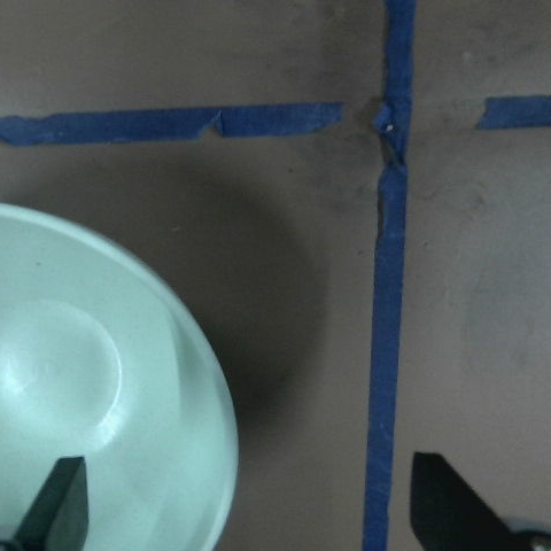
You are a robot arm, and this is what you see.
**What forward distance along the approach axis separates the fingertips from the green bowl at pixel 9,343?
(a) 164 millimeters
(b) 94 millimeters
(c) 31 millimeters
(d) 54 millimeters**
(c)

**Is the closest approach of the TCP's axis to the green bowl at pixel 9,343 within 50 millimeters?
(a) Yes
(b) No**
(b)

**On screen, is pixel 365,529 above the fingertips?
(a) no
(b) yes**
(a)

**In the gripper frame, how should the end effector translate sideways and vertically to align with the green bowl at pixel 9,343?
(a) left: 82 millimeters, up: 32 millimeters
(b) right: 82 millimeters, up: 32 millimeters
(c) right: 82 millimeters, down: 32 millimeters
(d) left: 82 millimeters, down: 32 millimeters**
(a)

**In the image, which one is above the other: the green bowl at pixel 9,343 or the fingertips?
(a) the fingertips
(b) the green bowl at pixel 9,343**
(b)

